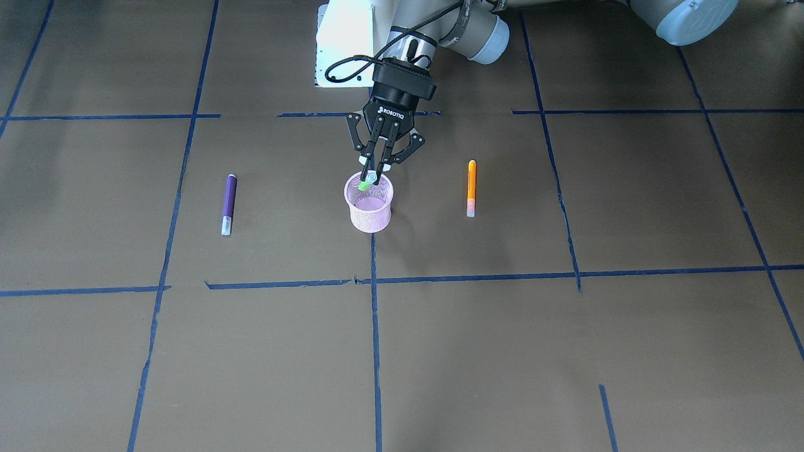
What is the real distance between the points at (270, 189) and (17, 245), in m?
0.479
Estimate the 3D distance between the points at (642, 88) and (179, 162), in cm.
109.3
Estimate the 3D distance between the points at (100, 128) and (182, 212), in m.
0.294
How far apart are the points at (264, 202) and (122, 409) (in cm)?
43.5
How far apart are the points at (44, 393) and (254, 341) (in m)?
0.348
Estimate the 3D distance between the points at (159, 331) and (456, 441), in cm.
55.8
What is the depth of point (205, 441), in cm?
71.1
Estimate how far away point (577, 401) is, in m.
0.756
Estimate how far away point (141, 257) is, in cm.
83.8
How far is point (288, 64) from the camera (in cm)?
104.8
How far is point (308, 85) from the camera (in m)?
1.022
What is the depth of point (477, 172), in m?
0.945
